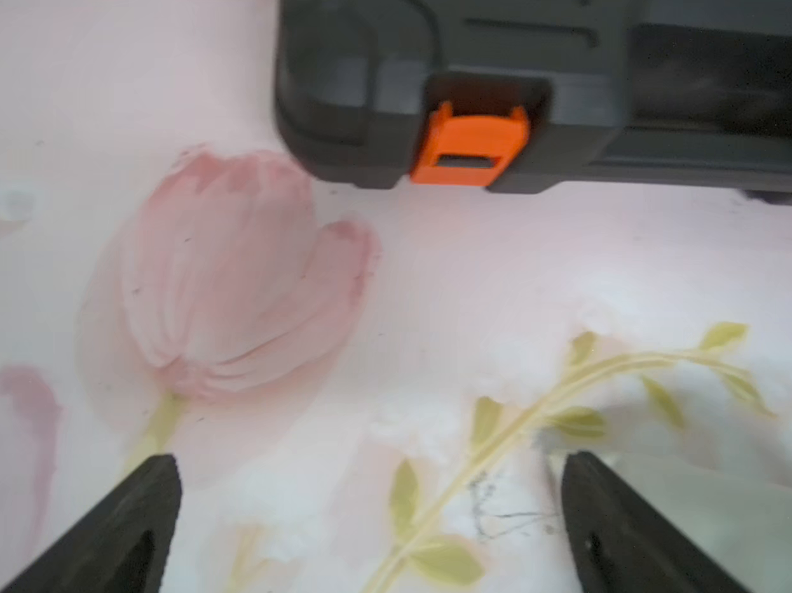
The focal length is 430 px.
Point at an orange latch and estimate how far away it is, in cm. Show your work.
Position in the image: (473, 146)
Edge pixels: (425, 142), (522, 149)
Apparent size = √((522 − 425)² + (149 − 142)²) = 97 px
Real size ≈ 3.8 cm
Depth = focal length × real size ÷ apparent size = 430 × 3.8 ÷ 97 = 16.8 cm
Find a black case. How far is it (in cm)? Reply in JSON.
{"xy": [728, 25], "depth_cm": 17.1}
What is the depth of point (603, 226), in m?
0.22
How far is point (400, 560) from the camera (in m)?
0.17
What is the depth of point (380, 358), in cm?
19.0
